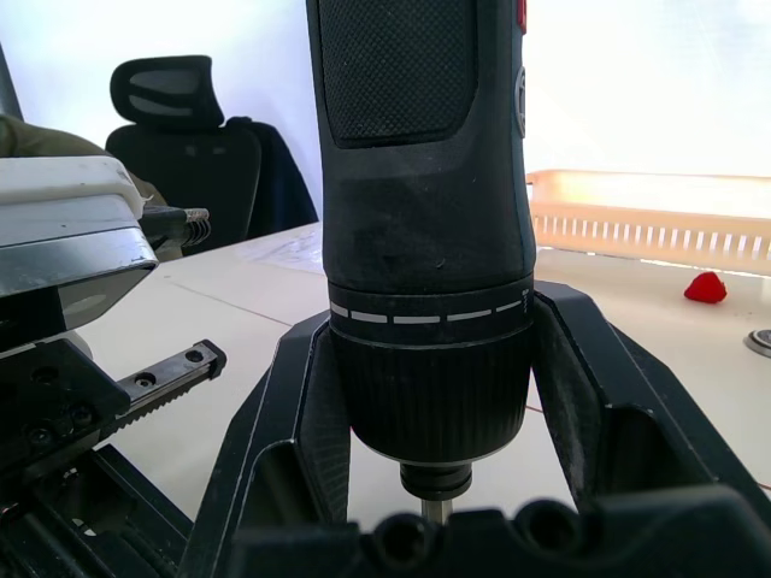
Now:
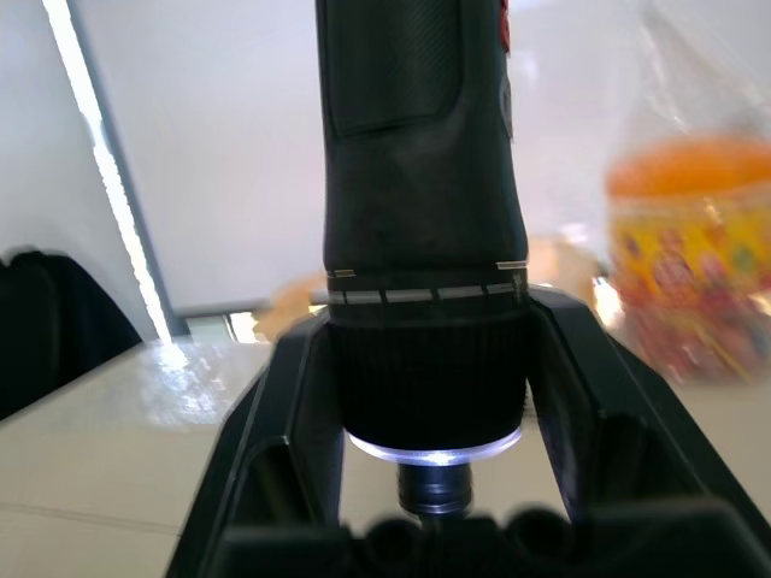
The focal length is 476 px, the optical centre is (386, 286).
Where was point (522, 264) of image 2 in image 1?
on the gripper
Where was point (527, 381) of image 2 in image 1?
on the gripper
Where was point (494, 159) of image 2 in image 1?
on the gripper
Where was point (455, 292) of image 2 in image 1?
moved
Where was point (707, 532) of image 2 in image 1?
on the gripper
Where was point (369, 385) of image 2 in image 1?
on the gripper
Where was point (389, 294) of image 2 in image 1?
moved
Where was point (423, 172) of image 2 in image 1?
moved
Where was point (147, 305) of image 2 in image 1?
hidden
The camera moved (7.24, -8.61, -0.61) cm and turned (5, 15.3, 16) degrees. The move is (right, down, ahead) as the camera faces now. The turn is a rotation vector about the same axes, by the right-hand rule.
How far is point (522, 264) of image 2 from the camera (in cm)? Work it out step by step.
Same point in image 1: it moves with the camera, so can't triangulate
Depth ≈ 8.0 cm
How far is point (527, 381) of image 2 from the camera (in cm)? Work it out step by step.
Same point in image 1: it moves with the camera, so can't triangulate
Depth ≈ 9.0 cm
